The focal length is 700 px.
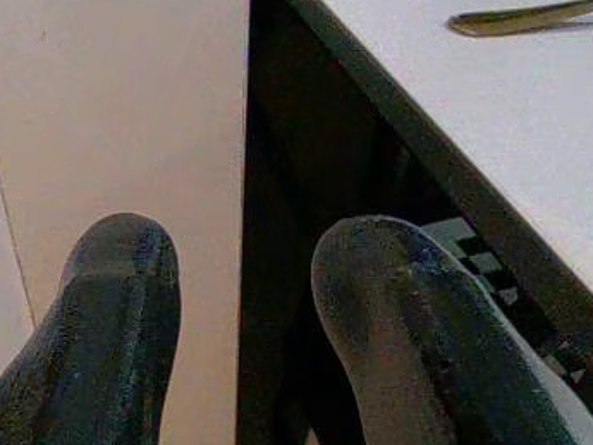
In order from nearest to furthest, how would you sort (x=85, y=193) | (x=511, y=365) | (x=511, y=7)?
1. (x=511, y=365)
2. (x=85, y=193)
3. (x=511, y=7)

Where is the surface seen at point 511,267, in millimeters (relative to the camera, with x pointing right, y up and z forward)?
(63, -13, 218)

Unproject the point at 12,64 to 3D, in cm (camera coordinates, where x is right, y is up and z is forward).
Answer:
(-9.9, 5.5, 22.7)

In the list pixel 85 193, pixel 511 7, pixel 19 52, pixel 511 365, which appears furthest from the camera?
pixel 511 7

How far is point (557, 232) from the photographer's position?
0.673 ft

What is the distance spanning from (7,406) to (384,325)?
1.68 inches

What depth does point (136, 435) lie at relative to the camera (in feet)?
0.208

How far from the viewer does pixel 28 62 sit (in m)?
0.228

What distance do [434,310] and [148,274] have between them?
0.108 ft

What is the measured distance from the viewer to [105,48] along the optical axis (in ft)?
0.769

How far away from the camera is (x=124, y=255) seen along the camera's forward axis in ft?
0.281

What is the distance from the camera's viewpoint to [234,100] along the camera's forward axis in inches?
10.50

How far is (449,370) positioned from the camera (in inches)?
2.72

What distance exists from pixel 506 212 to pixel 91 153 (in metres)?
0.151

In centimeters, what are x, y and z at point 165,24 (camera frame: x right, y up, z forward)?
(-4.6, 7.0, 23.6)

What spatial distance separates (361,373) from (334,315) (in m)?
0.011

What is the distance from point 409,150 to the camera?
0.853ft

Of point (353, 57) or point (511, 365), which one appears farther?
point (353, 57)

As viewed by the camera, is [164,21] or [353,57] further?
[353,57]

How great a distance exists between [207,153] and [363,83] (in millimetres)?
70

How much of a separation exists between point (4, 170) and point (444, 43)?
0.614 feet

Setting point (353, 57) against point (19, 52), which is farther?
point (353, 57)

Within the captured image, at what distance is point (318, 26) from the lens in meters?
0.323
